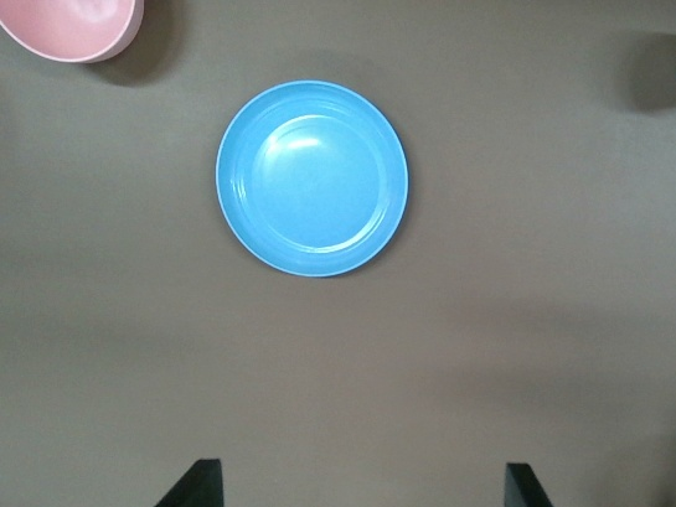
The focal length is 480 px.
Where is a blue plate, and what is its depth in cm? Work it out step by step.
Position in the image: (311, 179)
Opposite edges: (311, 81), (311, 277)
Size in pixels = 277 − 81 = 196 px
Real size ≈ 20.0 cm
Depth = focal length × real size ÷ size in pixels = 480 × 20.0 ÷ 196 = 49.0 cm
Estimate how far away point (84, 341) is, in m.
0.556
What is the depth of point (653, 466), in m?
0.605
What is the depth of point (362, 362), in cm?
56.7
